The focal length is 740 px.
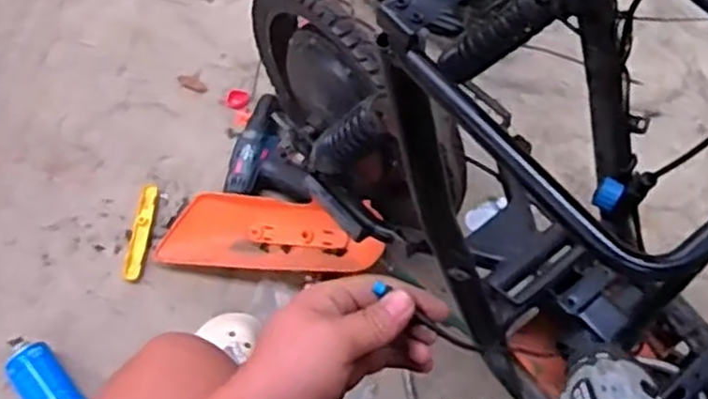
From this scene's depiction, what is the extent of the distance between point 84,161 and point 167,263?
0.23 m

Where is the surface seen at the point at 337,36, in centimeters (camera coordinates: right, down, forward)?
(-2.0, -18.1, 82.0)

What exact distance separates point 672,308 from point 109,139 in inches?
34.33

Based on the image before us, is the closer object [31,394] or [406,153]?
[406,153]

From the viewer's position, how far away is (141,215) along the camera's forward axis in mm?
1136

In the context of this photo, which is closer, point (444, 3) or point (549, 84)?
point (444, 3)

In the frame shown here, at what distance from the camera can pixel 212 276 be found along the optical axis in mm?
1143

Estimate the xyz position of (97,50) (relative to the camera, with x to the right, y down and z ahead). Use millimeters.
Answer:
(-449, -260, 1265)

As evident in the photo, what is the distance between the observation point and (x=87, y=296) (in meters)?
1.12

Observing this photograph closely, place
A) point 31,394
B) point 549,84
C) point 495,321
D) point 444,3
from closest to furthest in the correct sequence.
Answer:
point 444,3, point 495,321, point 31,394, point 549,84

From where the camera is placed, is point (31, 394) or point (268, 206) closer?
point (31, 394)

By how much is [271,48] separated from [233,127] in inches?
9.05

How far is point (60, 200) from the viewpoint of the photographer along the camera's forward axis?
1.17m

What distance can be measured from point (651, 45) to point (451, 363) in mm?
678

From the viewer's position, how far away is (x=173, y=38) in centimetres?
128.6

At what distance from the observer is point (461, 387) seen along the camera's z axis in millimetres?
1055

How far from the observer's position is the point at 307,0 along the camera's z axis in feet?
2.78

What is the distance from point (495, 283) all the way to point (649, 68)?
68.5cm

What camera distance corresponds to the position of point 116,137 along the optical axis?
1.21 metres

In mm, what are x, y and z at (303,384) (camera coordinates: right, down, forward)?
(-30, 108, 429)

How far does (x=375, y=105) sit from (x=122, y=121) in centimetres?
70.4

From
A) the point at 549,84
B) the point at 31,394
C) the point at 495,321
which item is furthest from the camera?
the point at 549,84

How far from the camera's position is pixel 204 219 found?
1137 millimetres
